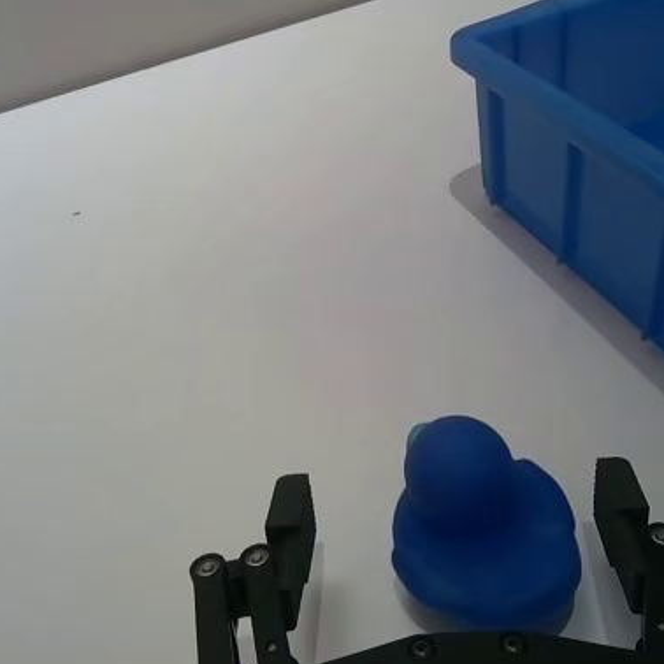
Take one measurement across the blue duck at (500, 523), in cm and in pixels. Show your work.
Actual size ≈ 4.4 cm
Opposite edges: (394, 520), (575, 526)
Apparent size = √((575 − 394)² + (526 − 520)²) = 181 px
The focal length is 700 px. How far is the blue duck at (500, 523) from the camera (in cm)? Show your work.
Distance = focal length × actual size ÷ apparent size = 700 × 4.4 ÷ 181 = 17.0 cm
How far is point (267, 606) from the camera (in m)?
0.15
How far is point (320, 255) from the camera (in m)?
0.28
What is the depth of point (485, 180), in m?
0.29
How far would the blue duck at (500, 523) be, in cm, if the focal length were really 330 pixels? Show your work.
Distance = focal length × actual size ÷ apparent size = 330 × 4.4 ÷ 181 = 8.0 cm
